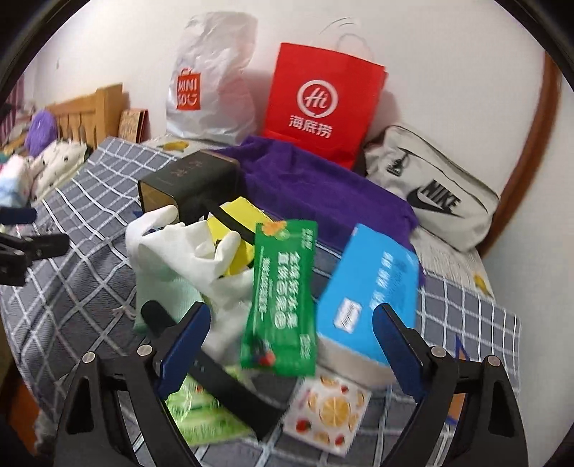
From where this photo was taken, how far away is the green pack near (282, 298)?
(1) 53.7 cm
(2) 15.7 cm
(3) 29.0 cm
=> 2
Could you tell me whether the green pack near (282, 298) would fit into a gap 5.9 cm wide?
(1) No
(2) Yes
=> 2
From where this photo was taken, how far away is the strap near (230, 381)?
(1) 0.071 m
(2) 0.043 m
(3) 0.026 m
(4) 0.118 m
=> 4
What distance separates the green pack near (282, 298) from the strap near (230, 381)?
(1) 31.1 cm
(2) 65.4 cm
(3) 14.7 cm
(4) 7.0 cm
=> 4
